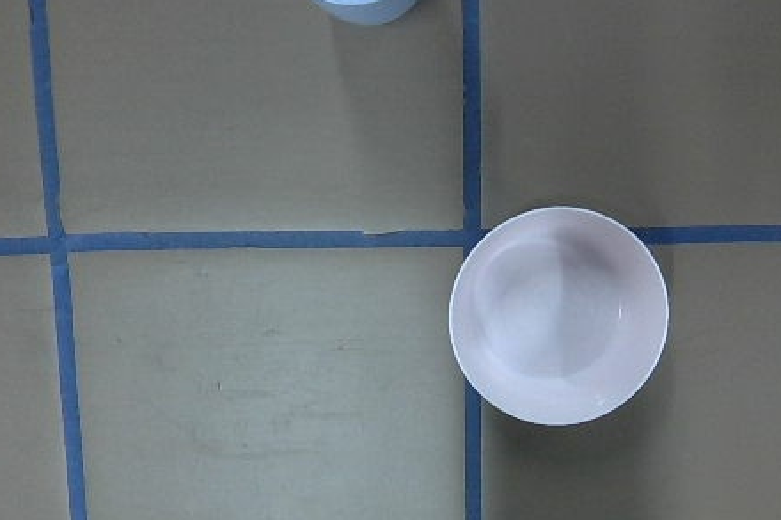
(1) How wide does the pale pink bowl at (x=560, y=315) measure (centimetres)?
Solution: roughly 11.8cm
